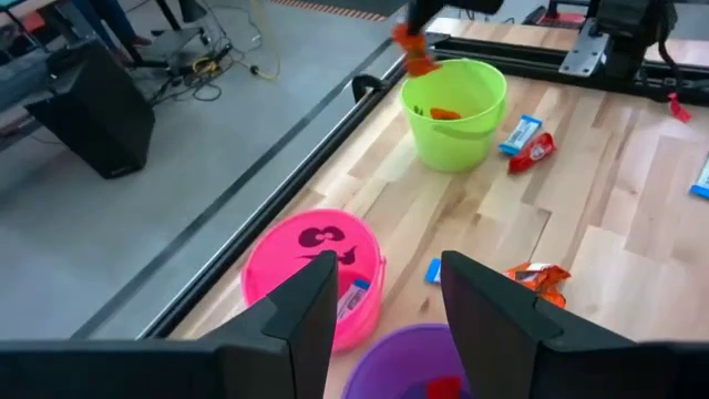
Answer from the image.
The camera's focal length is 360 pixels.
Query: Of the spot at (21,315) and the spot at (589,87), which lies nearer to the camera?
[A] the spot at (21,315)
[B] the spot at (589,87)
Result: [B] the spot at (589,87)
Query: Is the spot at (144,239) more than 100 centimetres from where the picture was taken?
[A] Yes
[B] No
Result: [A] Yes
Query: Tell me the distance between the spot at (21,315) and the spot at (242,264).
[A] 324 centimetres
[B] 114 centimetres
[C] 193 centimetres
Result: [C] 193 centimetres
Query: Tell me the distance from the camera to the spot at (147,237).
[A] 860 centimetres
[B] 400 centimetres
[C] 186 centimetres
[D] 1848 centimetres
Result: [C] 186 centimetres
Query: Which has more distance from the camera: the spot at (331,192) or the spot at (158,28)?
[A] the spot at (158,28)
[B] the spot at (331,192)
Result: [A] the spot at (158,28)
Query: Need depth of the spot at (242,264) from the camera.
[A] 92 centimetres
[B] 53 centimetres
Result: [B] 53 centimetres
Query: How far do you reckon the spot at (147,237) is from the spot at (158,28)?
[A] 259 centimetres
[B] 125 centimetres
Result: [A] 259 centimetres
Query: Based on this photo, what's the distance between the spot at (589,87) and the spot at (331,192)?
[A] 13 centimetres
[B] 48 centimetres
[C] 25 centimetres
[D] 7 centimetres
Result: [B] 48 centimetres
